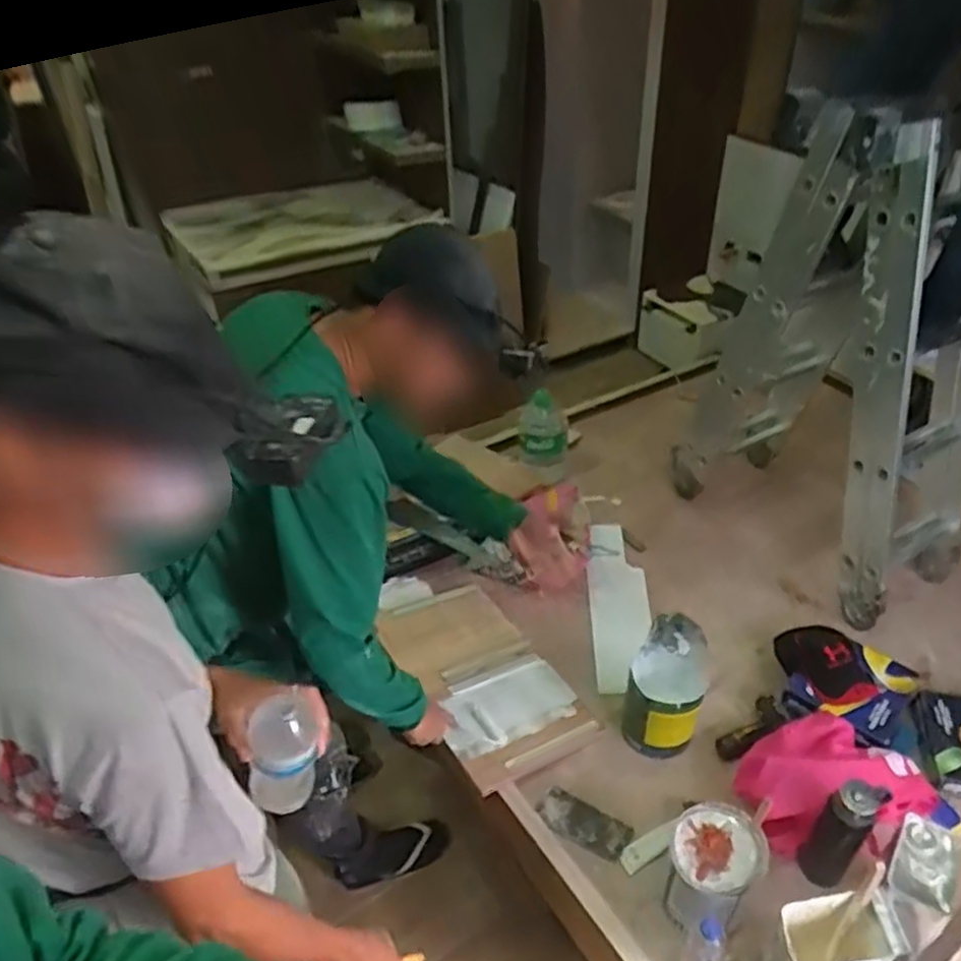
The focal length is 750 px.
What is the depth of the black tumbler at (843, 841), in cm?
134.4
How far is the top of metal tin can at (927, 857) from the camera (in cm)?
122.9
